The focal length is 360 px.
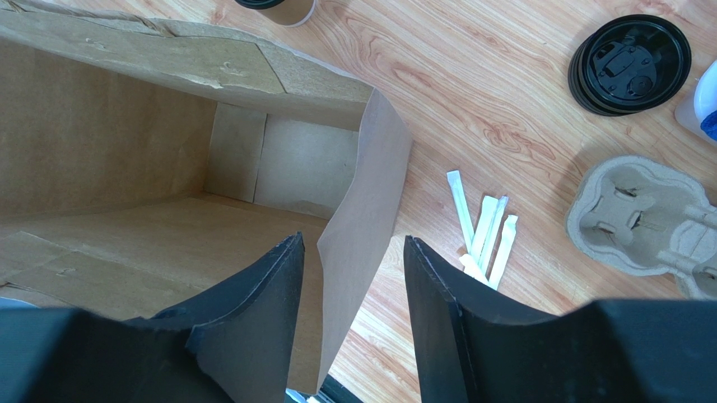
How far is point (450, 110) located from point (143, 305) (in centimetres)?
35.9

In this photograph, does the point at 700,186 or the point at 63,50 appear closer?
the point at 63,50

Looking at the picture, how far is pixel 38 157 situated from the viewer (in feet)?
0.873

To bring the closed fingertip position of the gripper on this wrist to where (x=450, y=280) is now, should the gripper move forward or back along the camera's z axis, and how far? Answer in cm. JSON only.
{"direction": "back", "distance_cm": 5.6}

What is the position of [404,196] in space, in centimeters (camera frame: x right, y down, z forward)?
(6.0, -0.5, 43.5)

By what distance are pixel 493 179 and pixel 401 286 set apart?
0.548 ft

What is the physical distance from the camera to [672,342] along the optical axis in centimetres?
3.2

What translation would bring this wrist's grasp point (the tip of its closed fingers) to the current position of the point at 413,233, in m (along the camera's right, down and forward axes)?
(0.072, 0.023, 0.286)

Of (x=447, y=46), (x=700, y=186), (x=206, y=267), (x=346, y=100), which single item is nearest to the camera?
(x=346, y=100)

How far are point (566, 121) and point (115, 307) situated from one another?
1.429 ft

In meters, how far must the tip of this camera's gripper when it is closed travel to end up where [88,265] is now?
0.156

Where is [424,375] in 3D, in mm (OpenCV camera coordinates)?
(20, 50, 103)

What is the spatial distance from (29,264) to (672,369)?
257 millimetres

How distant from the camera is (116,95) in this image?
318 mm

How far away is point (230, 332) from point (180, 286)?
0.483ft

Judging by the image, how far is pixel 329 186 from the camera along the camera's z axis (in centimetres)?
45.1

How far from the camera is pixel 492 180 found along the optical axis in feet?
1.358

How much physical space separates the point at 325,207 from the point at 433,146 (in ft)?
0.493

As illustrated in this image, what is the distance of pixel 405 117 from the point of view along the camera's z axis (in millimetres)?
427

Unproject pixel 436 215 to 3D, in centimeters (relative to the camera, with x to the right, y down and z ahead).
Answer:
(9.8, 1.8, 42.9)

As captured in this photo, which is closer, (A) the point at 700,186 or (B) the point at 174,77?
(B) the point at 174,77

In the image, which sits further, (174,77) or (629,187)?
(629,187)

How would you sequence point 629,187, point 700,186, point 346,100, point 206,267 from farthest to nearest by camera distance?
1. point 629,187
2. point 700,186
3. point 206,267
4. point 346,100

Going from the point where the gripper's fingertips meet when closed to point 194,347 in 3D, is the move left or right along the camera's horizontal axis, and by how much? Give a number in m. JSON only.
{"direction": "left", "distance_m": 0.022}

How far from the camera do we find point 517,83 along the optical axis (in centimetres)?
40.1

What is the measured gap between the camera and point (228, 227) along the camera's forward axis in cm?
33.8

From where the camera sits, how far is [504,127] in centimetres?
40.7
